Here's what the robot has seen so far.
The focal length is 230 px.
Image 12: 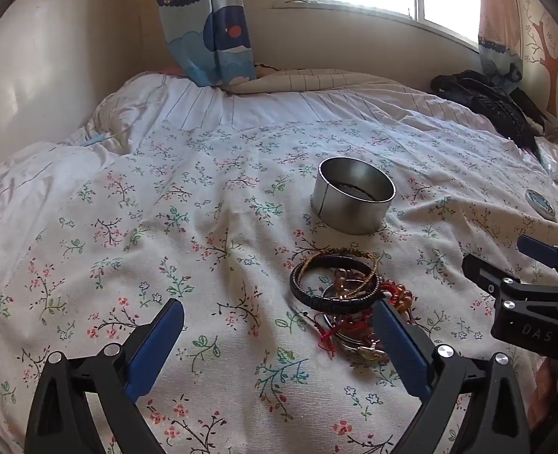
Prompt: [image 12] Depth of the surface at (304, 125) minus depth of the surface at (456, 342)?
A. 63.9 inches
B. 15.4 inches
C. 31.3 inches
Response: B

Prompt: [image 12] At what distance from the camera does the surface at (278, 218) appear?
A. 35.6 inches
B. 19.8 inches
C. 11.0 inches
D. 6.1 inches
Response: C

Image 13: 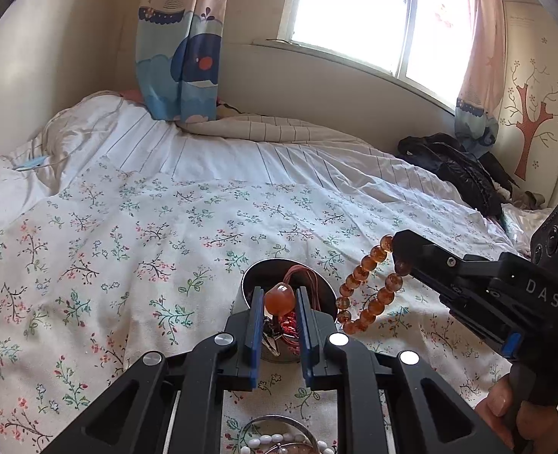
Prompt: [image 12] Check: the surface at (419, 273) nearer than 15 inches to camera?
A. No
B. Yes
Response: B

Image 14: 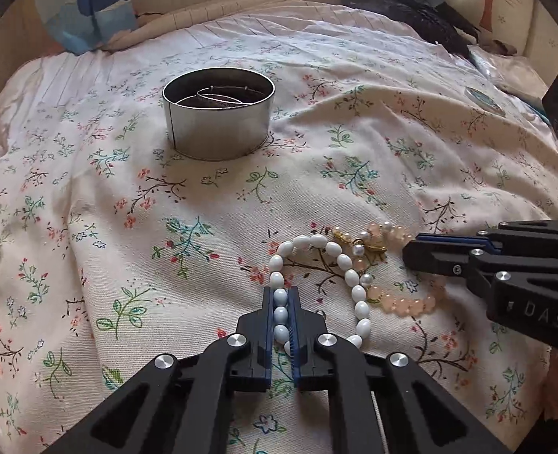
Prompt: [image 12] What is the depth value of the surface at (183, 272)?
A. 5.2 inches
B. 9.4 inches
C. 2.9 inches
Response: B

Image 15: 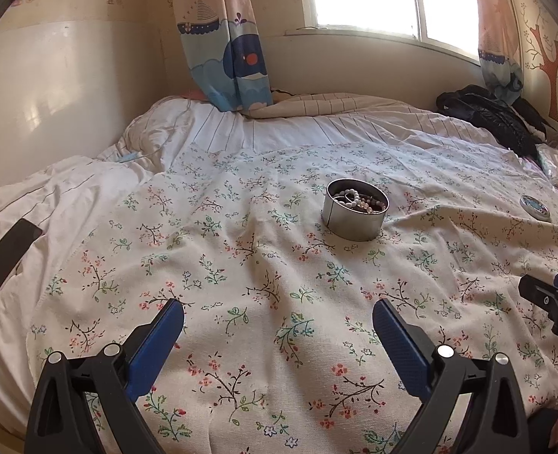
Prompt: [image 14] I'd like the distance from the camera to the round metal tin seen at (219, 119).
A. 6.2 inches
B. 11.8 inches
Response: A

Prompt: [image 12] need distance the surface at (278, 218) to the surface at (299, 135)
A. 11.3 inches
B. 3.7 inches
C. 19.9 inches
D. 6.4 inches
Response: A

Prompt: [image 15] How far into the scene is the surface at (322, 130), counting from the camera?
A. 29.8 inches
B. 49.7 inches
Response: A

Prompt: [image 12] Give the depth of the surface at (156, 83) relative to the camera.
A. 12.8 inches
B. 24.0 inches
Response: B

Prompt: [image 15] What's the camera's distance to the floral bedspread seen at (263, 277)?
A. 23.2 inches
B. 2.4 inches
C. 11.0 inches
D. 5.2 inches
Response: C

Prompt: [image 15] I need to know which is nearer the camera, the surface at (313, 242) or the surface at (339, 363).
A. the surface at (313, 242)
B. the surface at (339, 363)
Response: B

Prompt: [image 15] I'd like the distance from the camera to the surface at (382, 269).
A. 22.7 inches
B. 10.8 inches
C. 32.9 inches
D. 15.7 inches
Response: B

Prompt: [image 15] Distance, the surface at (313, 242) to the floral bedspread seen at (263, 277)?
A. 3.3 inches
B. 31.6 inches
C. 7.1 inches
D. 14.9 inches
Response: A

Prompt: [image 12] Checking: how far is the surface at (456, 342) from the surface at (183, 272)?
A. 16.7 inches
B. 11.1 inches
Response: B

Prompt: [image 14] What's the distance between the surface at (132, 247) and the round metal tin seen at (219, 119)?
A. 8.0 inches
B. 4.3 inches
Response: B

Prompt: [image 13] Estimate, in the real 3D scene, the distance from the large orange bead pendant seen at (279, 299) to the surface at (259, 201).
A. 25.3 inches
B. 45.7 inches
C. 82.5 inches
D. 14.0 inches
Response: D

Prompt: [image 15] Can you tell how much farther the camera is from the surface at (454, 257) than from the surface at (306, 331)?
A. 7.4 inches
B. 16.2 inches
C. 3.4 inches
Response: C

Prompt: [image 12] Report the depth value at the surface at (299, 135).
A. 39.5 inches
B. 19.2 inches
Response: B

